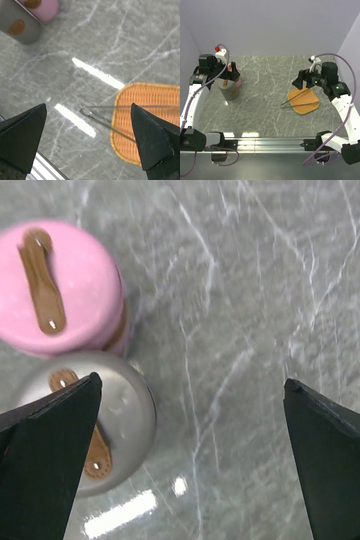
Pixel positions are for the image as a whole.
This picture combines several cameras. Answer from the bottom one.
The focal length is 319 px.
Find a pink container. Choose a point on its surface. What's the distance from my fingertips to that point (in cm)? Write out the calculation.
Where the fingertips would meet: at (191, 384), depth ≈ 14.9 cm
Pink container: at (47, 284), depth ≈ 23.2 cm
Forward = object depth − fingertip depth = 23.2 − 14.9 = 8.3 cm
Right of the fingertips ≈ -10.9 cm
Down from the fingertips ≈ -6.4 cm
Straight-line distance = √(forward² + right² + down²) = √(8.3² + (-10.9)² + (-6.4)²) = 15.1 cm
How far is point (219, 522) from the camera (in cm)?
39.0
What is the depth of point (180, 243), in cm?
43.4
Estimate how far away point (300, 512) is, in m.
0.409
